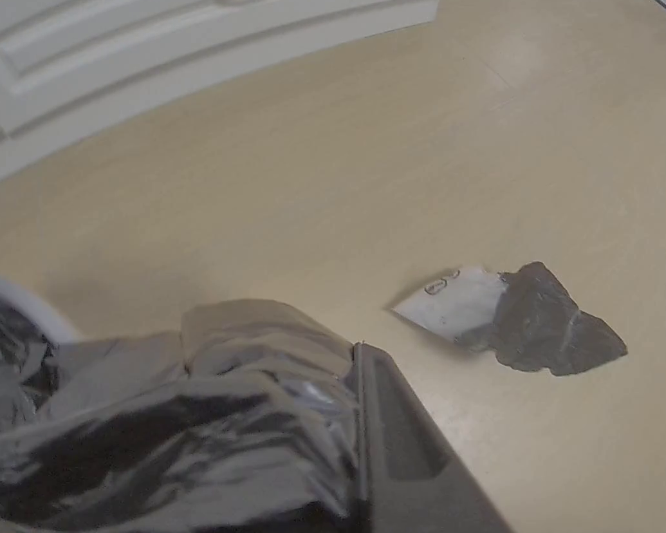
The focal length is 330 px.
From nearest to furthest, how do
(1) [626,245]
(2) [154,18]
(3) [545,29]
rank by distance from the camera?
(2) [154,18], (1) [626,245], (3) [545,29]

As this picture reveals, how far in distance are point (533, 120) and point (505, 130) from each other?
7.9cm

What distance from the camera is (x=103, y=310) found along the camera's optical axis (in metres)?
0.352

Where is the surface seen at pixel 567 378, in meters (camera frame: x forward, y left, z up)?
(0.356, -0.276, -0.149)

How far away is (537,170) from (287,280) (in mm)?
407

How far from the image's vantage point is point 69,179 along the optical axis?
1.307 ft

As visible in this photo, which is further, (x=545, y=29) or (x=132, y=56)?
(x=545, y=29)

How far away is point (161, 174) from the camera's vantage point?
0.411 m

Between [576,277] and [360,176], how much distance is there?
13.01 inches

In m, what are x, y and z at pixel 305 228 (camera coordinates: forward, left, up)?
(0.401, 0.033, 0.044)

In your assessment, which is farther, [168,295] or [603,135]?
[603,135]

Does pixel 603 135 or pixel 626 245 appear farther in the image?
pixel 603 135

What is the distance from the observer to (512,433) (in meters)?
0.337

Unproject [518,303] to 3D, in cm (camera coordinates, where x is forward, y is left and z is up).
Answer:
(24.3, -14.3, -3.4)

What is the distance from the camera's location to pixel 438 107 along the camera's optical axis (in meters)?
0.481

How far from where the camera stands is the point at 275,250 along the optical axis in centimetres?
39.0

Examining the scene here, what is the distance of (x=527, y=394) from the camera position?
1.151 ft

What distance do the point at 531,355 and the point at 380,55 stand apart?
53.0cm

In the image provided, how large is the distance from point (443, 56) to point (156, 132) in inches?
20.83

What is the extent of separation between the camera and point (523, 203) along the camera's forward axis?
1.419 feet

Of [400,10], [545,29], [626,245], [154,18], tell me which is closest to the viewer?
[154,18]

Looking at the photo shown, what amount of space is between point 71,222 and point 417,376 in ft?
1.530

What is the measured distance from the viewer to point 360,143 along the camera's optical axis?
44.7 centimetres
